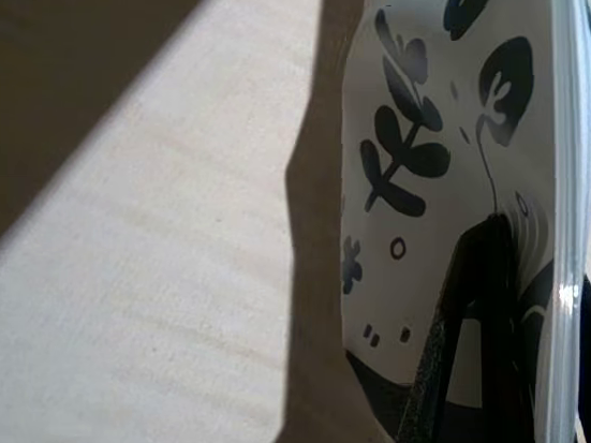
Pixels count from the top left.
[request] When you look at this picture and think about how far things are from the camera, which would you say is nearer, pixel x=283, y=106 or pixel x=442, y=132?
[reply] pixel x=442, y=132
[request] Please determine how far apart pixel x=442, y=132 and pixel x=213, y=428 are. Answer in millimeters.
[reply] about 93 mm
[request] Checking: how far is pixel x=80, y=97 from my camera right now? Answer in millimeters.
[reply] about 204 mm
